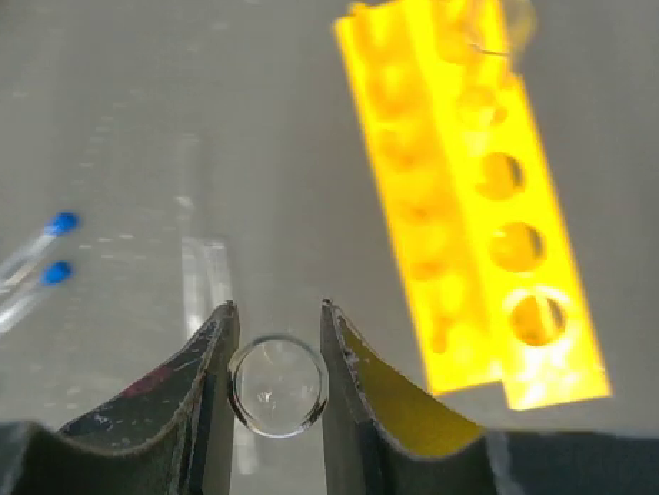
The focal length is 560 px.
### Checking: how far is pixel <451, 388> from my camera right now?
32.4 cm

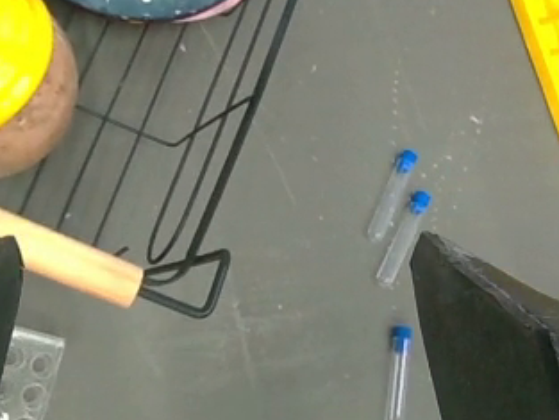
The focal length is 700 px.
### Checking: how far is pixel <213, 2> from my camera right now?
49.9 cm

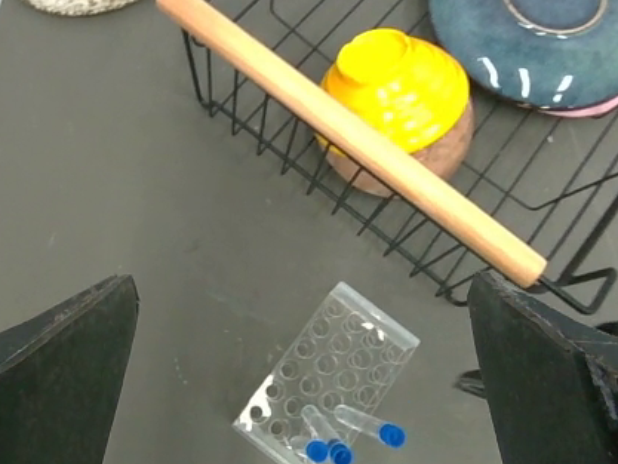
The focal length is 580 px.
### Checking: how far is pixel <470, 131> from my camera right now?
46.7 cm

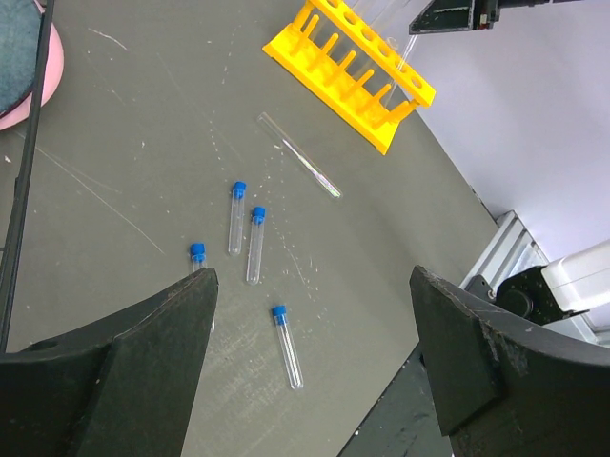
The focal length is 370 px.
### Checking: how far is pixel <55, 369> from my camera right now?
5.8 cm

